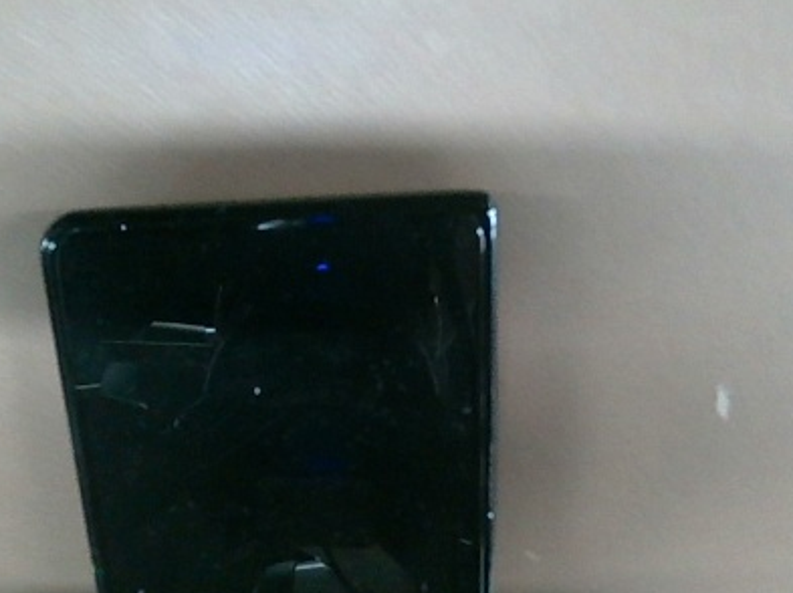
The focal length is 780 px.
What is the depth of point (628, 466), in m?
0.14
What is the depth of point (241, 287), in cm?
11.8
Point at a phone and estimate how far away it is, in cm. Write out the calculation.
Position in the image: (277, 364)
Edges: (87, 529), (489, 529)
Size in the image = 489 - 87 = 402 px
Real size ≈ 6.8 cm
Depth = focal length * real size / size in the image = 780 * 6.8 / 402 = 13.2 cm
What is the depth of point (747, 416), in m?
0.14
